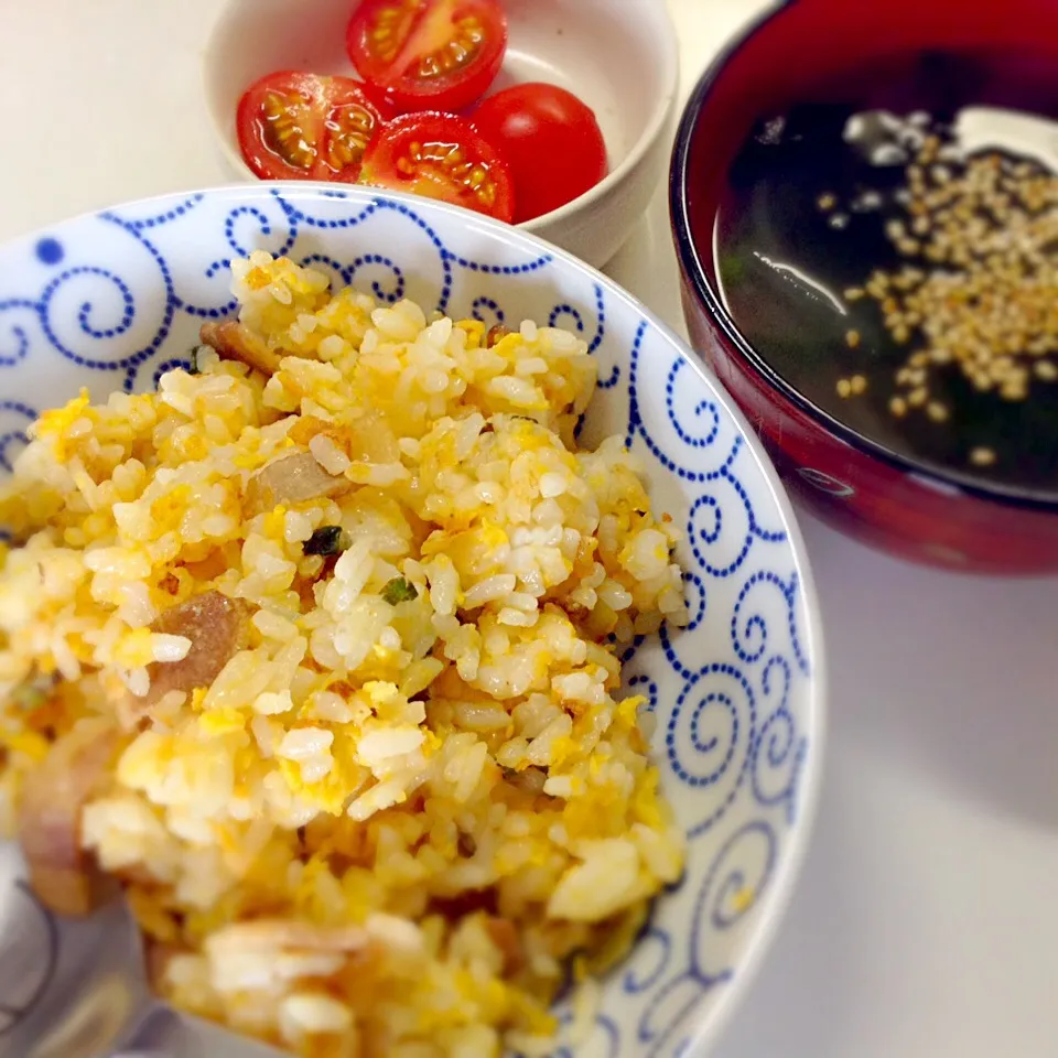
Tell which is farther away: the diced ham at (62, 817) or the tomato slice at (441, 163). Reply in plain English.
Out of the diced ham at (62, 817) and the tomato slice at (441, 163), the one further from the camera is the tomato slice.

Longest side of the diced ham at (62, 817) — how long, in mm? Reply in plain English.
The span of the diced ham at (62, 817) along its longest direction is 25 mm.

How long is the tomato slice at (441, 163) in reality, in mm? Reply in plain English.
The overall length of the tomato slice at (441, 163) works out to 26 mm.

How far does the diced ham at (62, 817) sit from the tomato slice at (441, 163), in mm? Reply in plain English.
Straight-line distance, the tomato slice at (441, 163) to the diced ham at (62, 817): 134 mm.

